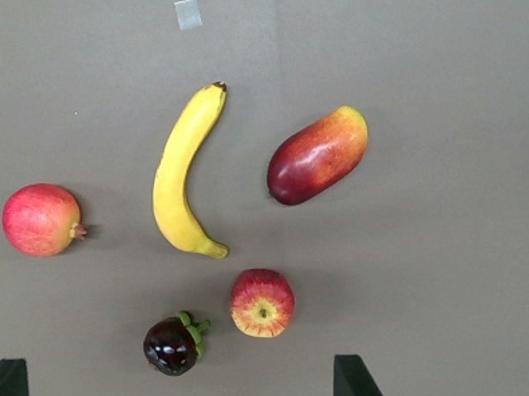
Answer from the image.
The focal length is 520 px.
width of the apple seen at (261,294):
7 cm
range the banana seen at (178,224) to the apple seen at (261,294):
11 cm
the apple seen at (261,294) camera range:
54 cm
